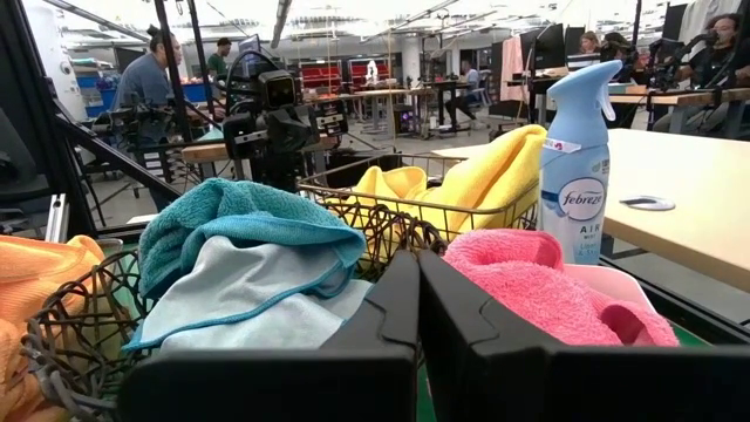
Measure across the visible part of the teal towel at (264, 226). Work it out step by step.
True size ≈ 17.8 cm
Edges: (140, 244), (336, 217)
Size in the image = √((336 - 140)² + (244 - 217)²) = 198 px
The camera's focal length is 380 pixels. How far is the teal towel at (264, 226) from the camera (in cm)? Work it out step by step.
Distance = focal length · true size / size in the image = 380 · 17.8 / 198 = 34.2 cm
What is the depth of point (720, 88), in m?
3.051
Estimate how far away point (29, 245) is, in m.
0.330
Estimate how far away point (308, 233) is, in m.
0.331
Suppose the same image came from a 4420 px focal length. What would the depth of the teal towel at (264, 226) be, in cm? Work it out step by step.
Distance = focal length · true size / size in the image = 4420 · 17.8 / 198 = 397.4 cm
